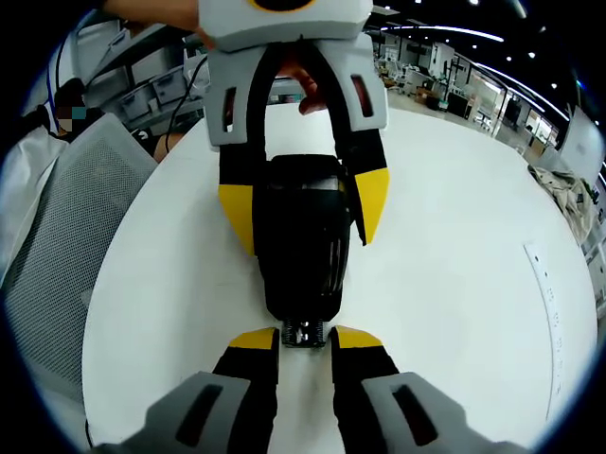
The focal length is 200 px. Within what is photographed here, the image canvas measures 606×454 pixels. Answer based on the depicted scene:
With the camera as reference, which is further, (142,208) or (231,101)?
(142,208)

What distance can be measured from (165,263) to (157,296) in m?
0.035

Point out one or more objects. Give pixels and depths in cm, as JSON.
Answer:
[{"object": "small metal end hook", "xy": [303, 330], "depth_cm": 10.8}]

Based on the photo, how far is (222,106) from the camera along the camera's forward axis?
0.086 meters

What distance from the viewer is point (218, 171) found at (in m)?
0.242

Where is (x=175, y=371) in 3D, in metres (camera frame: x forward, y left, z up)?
(0.100, 0.099, -0.104)

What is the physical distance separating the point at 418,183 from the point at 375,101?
0.568ft

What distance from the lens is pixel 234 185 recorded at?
104 millimetres

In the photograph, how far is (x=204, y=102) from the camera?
85 millimetres

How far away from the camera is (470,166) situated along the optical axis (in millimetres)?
264

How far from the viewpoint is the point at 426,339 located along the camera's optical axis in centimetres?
11.5

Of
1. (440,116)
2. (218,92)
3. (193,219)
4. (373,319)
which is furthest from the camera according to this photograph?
(440,116)

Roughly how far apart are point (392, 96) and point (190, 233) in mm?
4550

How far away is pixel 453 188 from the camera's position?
0.220m

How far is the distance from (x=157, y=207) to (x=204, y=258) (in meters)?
0.126

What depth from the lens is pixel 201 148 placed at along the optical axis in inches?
11.49

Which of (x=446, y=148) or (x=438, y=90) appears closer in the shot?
(x=446, y=148)

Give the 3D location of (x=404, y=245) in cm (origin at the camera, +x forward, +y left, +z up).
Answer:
(16.7, -8.9, -1.0)
